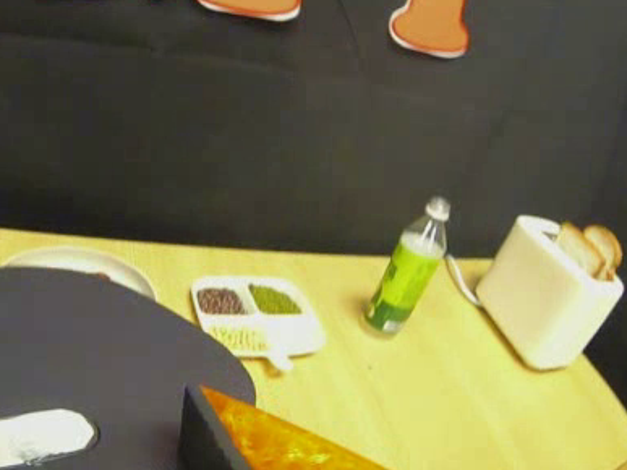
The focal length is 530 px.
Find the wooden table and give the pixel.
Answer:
[469,417]

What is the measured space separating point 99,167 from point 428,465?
24.10 inches

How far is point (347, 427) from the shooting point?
0.545 metres

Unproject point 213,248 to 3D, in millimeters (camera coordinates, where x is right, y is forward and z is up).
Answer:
(-153, 784, -23)

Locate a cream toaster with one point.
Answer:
[551,287]

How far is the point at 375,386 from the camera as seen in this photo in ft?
2.025

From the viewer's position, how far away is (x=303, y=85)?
0.706m

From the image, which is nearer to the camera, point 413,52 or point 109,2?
point 109,2

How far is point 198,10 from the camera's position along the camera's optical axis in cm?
59.2

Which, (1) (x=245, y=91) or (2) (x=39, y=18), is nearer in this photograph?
(2) (x=39, y=18)

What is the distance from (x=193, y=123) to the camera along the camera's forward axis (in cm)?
67.7

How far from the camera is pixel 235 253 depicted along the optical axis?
0.792 metres

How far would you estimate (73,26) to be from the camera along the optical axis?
546mm

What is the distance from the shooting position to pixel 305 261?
83.3 cm

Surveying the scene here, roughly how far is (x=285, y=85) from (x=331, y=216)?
0.843ft

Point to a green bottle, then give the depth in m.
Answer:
(405,268), 0.663 m

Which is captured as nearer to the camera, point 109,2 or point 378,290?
point 109,2

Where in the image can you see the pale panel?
(18, 436)

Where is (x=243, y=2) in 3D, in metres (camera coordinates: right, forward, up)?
(-0.064, 0.606, 0.331)

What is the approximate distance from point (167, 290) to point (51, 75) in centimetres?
35.9

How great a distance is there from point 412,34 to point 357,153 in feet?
0.722
